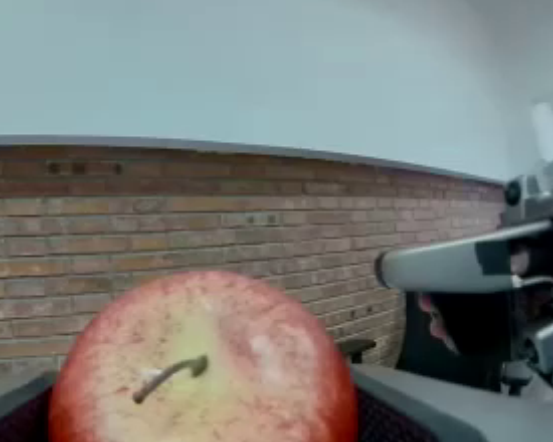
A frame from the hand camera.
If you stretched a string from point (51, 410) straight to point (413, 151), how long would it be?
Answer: About 62 inches
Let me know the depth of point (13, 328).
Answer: About 24 inches
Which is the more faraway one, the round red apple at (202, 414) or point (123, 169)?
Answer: Point (123, 169)
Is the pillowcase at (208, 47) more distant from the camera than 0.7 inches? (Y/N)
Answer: No pillowcase in view
